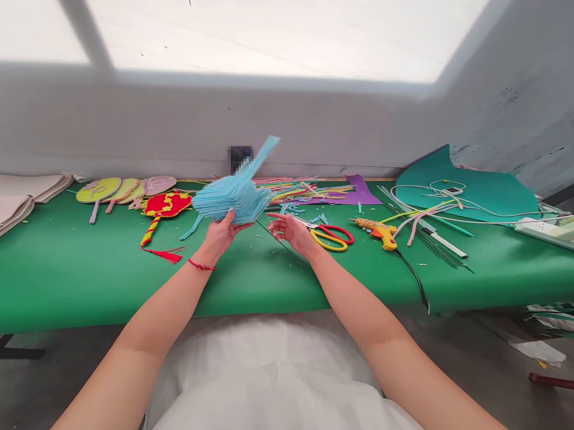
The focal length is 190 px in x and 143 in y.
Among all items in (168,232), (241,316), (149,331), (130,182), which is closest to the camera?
(149,331)

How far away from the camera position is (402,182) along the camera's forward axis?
2.851 feet

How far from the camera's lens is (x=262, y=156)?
42.5 cm

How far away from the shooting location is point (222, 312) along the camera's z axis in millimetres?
380

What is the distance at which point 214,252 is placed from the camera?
337 mm

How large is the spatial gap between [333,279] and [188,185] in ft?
1.98

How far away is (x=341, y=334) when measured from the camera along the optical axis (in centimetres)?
41.0

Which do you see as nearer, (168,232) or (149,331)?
(149,331)

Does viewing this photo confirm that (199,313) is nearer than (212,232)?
No

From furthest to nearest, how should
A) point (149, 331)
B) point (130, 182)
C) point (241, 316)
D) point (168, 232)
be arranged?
point (130, 182)
point (168, 232)
point (241, 316)
point (149, 331)

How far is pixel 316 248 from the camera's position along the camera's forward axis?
388 mm

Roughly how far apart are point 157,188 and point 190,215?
21.2 centimetres

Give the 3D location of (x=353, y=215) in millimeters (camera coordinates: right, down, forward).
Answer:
(199, 2, 624)

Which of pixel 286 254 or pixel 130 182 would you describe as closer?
pixel 286 254

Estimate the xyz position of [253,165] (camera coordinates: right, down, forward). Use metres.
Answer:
(-0.075, -0.146, 0.415)

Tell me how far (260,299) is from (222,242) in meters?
0.18

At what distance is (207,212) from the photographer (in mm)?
355

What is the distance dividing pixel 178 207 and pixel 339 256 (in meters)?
0.48

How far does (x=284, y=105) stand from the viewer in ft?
1.98

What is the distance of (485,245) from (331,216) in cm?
41.2

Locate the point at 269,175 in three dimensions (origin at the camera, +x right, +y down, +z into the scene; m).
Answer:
(-0.074, -0.211, 0.752)

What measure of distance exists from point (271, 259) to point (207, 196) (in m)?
0.24

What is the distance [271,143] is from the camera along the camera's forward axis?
0.43m
